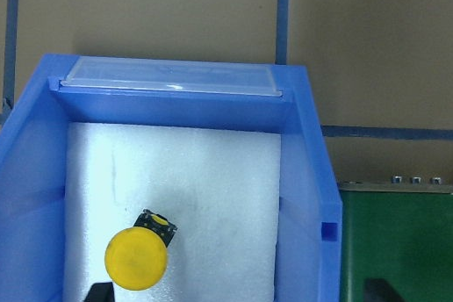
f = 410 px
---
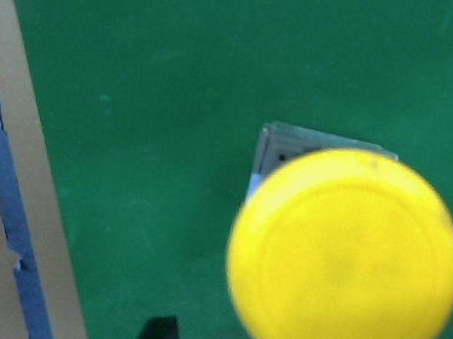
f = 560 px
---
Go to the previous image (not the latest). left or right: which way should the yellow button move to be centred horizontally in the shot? Right
